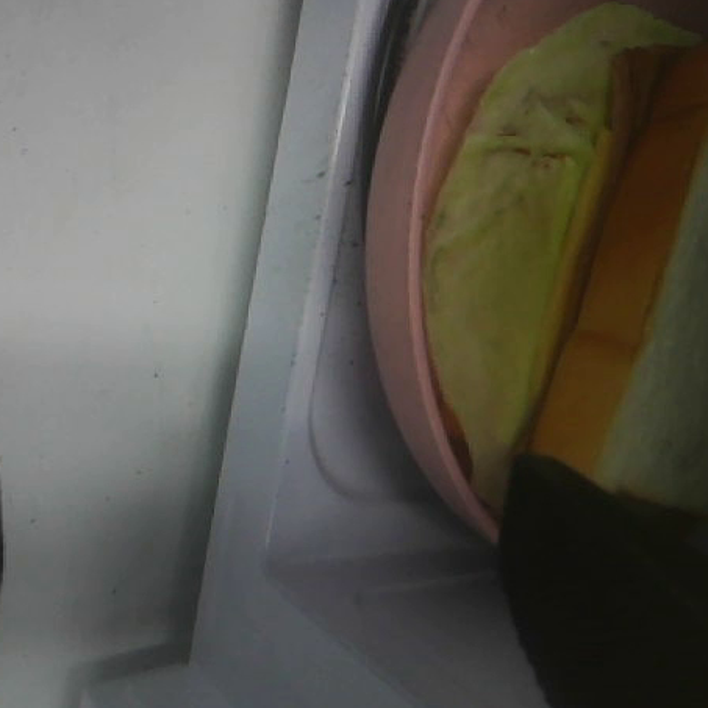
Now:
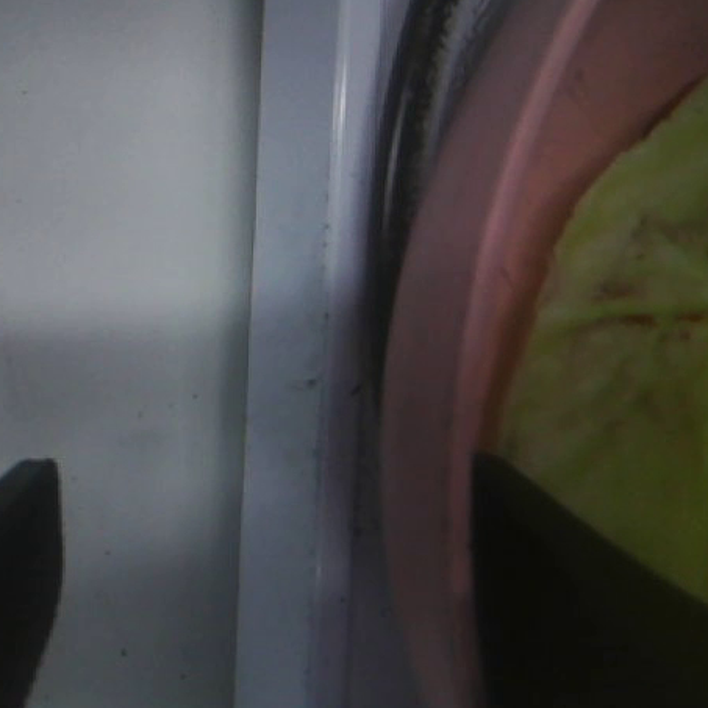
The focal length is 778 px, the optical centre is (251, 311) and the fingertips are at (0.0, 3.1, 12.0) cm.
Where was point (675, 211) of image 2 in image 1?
[549, 89]
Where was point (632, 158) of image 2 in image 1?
[527, 54]
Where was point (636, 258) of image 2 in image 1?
[524, 113]
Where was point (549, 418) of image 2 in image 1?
[465, 203]
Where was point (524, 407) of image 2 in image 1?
[451, 194]
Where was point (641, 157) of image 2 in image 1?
[533, 54]
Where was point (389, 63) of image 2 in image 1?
out of view
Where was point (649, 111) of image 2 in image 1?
[544, 31]
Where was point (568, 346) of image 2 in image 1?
[480, 160]
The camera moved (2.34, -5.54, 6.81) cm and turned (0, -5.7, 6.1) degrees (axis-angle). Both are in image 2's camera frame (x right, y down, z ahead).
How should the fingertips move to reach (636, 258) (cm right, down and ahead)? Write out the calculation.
Same point in image 1: (524, 113)
Lens distortion: small
Without the rotation = (524, 113) rotated by (0, 5.7, -6.1) degrees = (590, 72)
Disparity in y = 72 − 258 = -186 px
Pixels from centre = 72 − 311 = -239 px
Depth = (focal length × move down − pixels from centre × move ahead) / disparity = (778 × (-5.54) − (-239) × 6.81) / (-186) = (-4310.12 − (-1627.59)) / (-186) = -2682.53 / (-186) = 14.4 cm
Right of the camera = (x − centre x) × depth / focal length = (636 − 251) × 14.4 / 778 = 7.1 cm
Down from the camera = (y − centre y) × depth / focal length = (258 − 311) × 14.4 / 778 = -1.0 cm
From the fingertips = (right, down, depth) − fingertips = (7.1, -1.0, 14.4) − (0.0, 3.1, 12.0) = (7.1, -4.1, 2.4) cm
Would closing now pinch that exact spot? no
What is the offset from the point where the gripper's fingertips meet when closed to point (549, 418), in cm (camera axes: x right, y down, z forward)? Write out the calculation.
Same point in image 1: (465, 203)
Lens distortion: small
Without the rotation = (465, 203) rotated by (0, 5.7, -6.1) degrees = (537, 172)
Disparity in y = 172 − 418 = -246 px
Pixels from centre = 172 − 311 = -139 px
Depth = (focal length × move down − pixels from centre × move ahead) / disparity = (778 × (-5.54) − (-139) × 6.81) / (-246) = (-4310.12 − (-946.59)) / (-246) = -3363.53 / (-246) = 13.7 cm
Right of the camera = (x − centre x) × depth / focal length = (549 − 251) × 13.7 / 778 = 5.2 cm
Down from the camera = (y − centre y) × depth / focal length = (418 − 311) × 13.7 / 778 = 1.9 cm
From the fingertips = (right, down, depth) − fingertips = (5.2, 1.9, 13.7) − (0.0, 3.1, 12.0) = (5.2, -1.2, 1.7) cm
Would closing now pinch that exact spot? no
